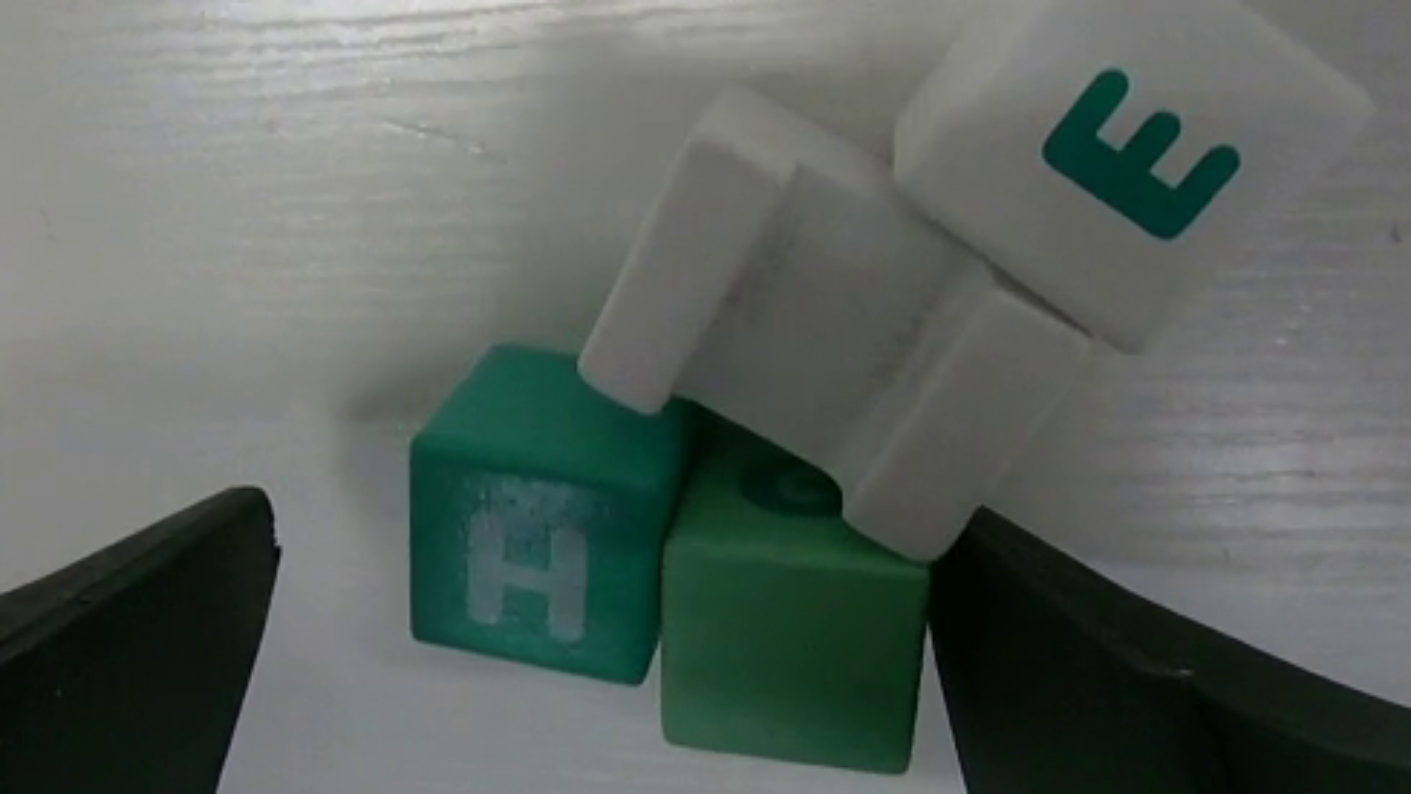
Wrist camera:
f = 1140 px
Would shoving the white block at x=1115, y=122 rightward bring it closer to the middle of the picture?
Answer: no
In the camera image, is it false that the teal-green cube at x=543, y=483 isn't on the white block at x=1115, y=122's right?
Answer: no
